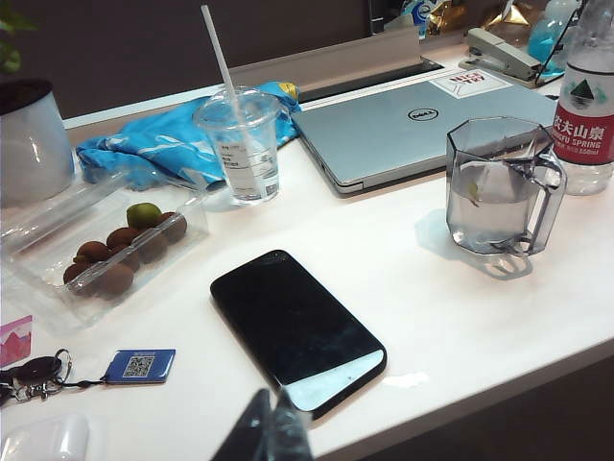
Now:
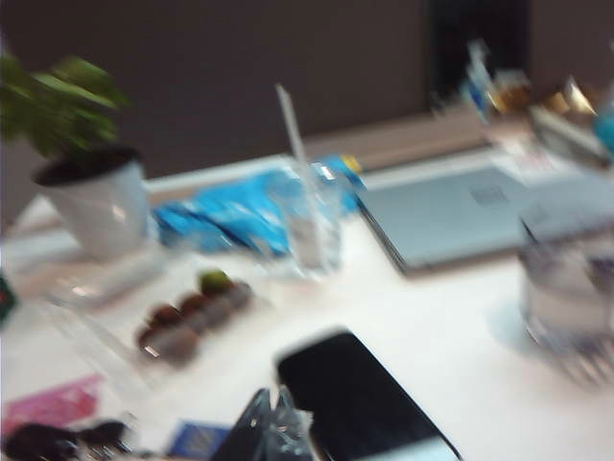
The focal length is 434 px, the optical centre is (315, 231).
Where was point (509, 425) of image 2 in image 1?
[434, 324]
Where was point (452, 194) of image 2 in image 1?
[388, 114]
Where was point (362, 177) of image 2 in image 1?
[300, 103]
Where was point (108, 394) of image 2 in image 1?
[42, 334]
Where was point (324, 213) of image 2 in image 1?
[259, 140]
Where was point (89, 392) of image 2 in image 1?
[22, 334]
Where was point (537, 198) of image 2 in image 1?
[469, 114]
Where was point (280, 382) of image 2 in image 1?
[217, 306]
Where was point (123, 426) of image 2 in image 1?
[59, 362]
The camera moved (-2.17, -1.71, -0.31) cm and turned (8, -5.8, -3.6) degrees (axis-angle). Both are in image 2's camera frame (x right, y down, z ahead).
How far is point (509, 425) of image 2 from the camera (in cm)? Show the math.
Match in image 1: (434, 324)
Lens distortion: small
With the camera's turn undone = (434, 324) rotated by (-8, 5.8, 3.6) degrees = (481, 404)
Disparity in x = 481 - 509 = -28 px
Pixels from centre = 481 - 315 = 166 px
Depth = (focal length * move right - pixels from centre * move ahead) / disparity = (434 * (-2.17) - 166 * (-0.31)) / (-28) = (-941.78 - (-51.46)) / (-28) = -890.32 / (-28) = 31.8 cm
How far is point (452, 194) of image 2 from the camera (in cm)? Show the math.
Match in image 1: (388, 114)
Lens distortion: small
With the camera's turn undone = (388, 114) rotated by (-8, 5.8, 3.6) degrees = (437, 181)
Disparity in x = 437 - 452 = -15 px
Pixels from centre = 437 - 315 = 122 px
Depth = (focal length * move right - pixels from centre * move ahead) / disparity = (434 * (-2.17) - 122 * (-0.31)) / (-15) = (-941.78 - (-37.82)) / (-15) = -903.96 / (-15) = 60.3 cm
